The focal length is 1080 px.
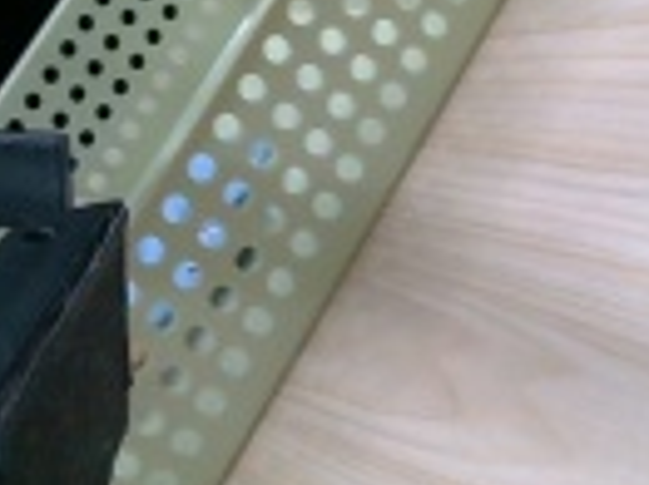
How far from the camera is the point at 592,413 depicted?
0.268 m

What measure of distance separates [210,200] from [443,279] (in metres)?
0.076

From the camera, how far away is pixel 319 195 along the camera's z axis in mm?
359

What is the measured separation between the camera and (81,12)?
19.92 inches

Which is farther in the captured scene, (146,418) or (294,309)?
(294,309)

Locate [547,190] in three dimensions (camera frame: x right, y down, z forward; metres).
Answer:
(0.067, -0.016, 0.322)

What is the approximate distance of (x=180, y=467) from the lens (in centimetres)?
34.7

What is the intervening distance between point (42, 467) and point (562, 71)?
0.976ft

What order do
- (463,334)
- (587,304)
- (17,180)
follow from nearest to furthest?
(17,180) < (587,304) < (463,334)

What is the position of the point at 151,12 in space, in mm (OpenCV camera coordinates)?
(-85, -113, 522)

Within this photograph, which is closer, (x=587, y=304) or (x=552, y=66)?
(x=587, y=304)

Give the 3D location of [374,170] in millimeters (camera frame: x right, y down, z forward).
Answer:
(17, -25, 371)

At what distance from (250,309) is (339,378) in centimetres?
3.6

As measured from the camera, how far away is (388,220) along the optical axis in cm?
37.1

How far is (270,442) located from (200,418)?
2.4 centimetres

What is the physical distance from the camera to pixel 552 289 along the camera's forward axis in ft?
0.985

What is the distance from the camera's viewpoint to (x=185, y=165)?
0.326 metres

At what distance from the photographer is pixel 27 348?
0.074m

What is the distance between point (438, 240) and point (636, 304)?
84 millimetres

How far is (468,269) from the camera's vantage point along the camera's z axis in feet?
1.079

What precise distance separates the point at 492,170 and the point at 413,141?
41 mm

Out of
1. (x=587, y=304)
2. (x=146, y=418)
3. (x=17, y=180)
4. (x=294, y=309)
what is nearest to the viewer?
(x=17, y=180)

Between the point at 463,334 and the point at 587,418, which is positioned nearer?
the point at 587,418
